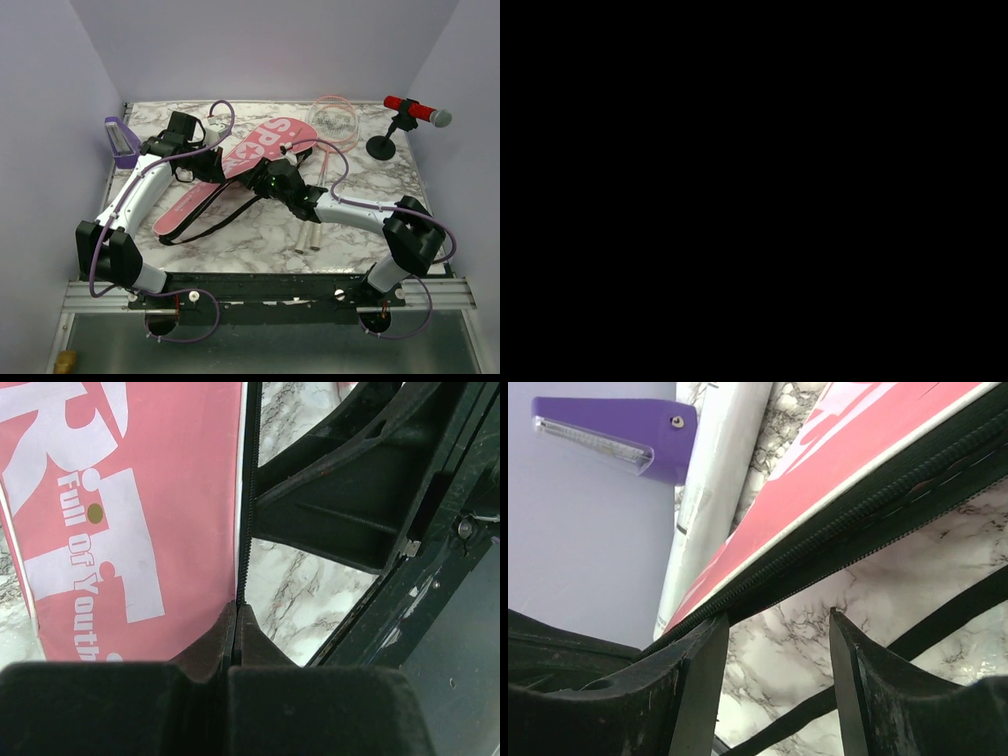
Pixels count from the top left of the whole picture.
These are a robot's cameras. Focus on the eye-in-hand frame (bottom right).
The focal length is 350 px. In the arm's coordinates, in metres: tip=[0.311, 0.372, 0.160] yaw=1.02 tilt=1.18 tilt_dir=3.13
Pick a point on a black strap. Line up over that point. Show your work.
Black strap: pixel (967, 598)
Spot straight below the gripper: (942, 609)
Error right in the image ≈ 0.016 m
Error up in the image ≈ 0.007 m
Image right, in the arm's axes = (cos(yaw), sin(yaw)) = (cos(1.02), sin(1.02)) = (0.523, 0.852)
Image up, in the arm's axes = (-sin(yaw), cos(yaw)) = (-0.852, 0.523)
Move = error right × image right + error up × image up = 0.016 × (0.523, 0.852) + 0.007 × (-0.852, 0.523) = (0.002, 0.017) m
Goal = tip + move = (0.311, 0.372) + (0.002, 0.017) = (0.313, 0.389) m
Distance to move = √(0.002² + 0.017²) = 0.017 m
Lined up already (within 0.02 m)? 0.017 < 0.02, so yes
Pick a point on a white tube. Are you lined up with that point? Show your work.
White tube: pixel (720, 468)
Spot straight below the gripper: (942, 609)
Error right in the image ≈ -0.220 m
Error up in the image ≈ 0.150 m
Image right, in the arm's axes = (cos(yaw), sin(yaw)) = (cos(1.02), sin(1.02)) = (0.523, 0.852)
Image up, in the arm's axes = (-sin(yaw), cos(yaw)) = (-0.852, 0.523)
Move = error right × image right + error up × image up = -0.220 × (0.523, 0.852) + 0.150 × (-0.852, 0.523) = (-0.243, -0.109) m
Goal = tip + move = (0.311, 0.372) + (-0.243, -0.109) = (0.068, 0.263) m
Distance to move = √((-0.243)² + (-0.109)²) = 0.266 m
Lined up (within 0.02 m)? 0.266 ≥ 0.02, so no
